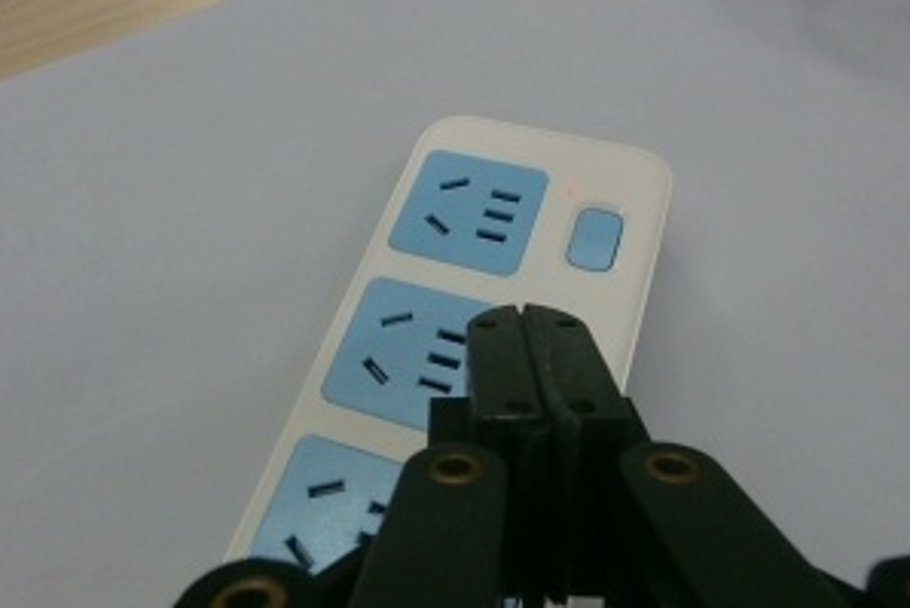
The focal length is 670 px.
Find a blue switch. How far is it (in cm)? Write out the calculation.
Position in the image: (596, 236)
Opposite edges: (571, 233), (618, 245)
Span in the image = √((618 − 571)² + (245 − 233)²) = 49 px
Real span ≈ 1.2 cm
Distance = focal length × real span ÷ span in the image = 670 × 1.2 ÷ 49 = 16.4 cm
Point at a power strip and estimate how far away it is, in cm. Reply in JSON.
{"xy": [493, 224], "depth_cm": 16.9}
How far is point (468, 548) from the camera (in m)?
0.06
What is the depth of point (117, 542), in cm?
16.9
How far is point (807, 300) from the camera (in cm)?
18.4
